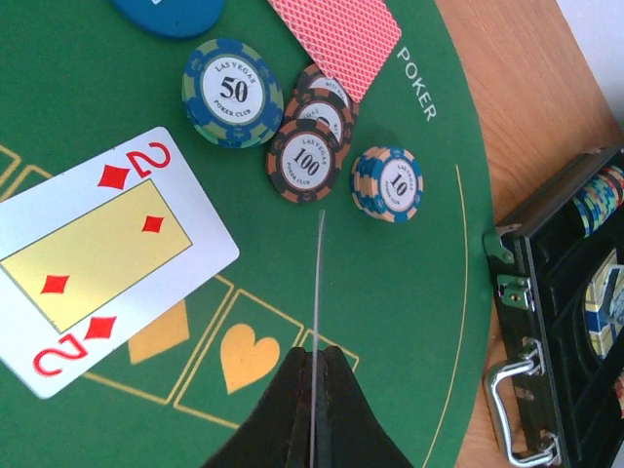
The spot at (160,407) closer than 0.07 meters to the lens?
no
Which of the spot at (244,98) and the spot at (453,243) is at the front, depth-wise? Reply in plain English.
The spot at (244,98).
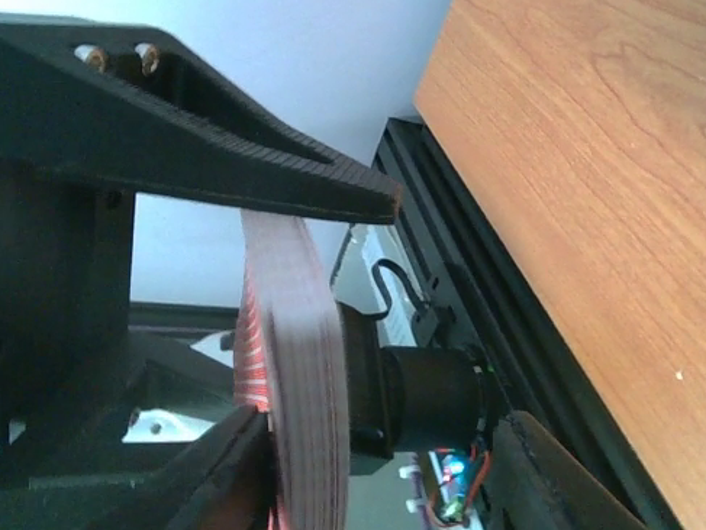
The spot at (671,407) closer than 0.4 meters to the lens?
yes
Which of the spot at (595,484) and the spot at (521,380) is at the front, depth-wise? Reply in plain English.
The spot at (595,484).
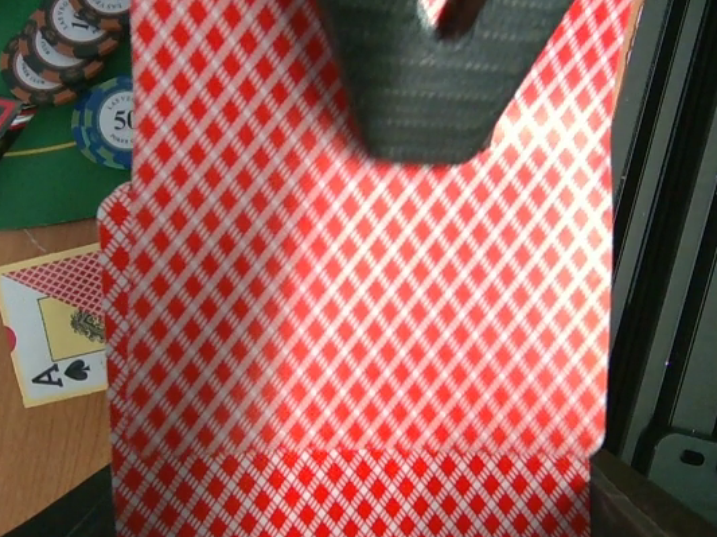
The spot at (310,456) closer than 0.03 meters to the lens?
no
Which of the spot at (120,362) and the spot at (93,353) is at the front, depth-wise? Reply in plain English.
The spot at (120,362).
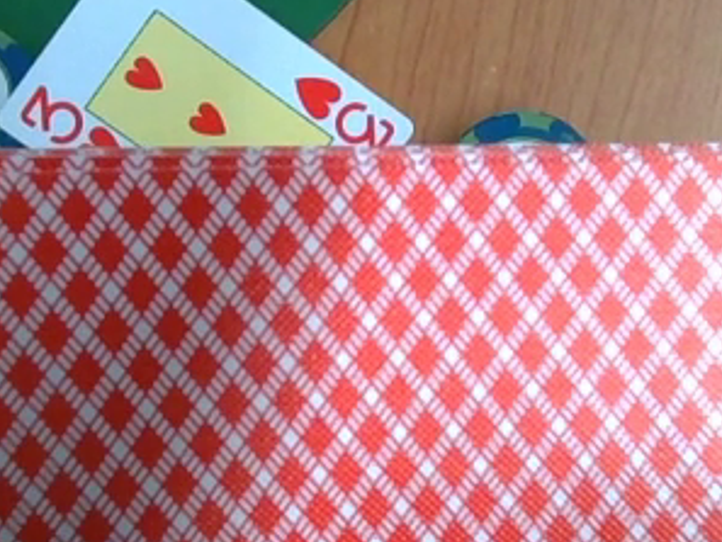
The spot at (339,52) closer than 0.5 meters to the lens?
yes
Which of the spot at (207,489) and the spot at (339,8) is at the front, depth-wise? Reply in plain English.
The spot at (207,489).
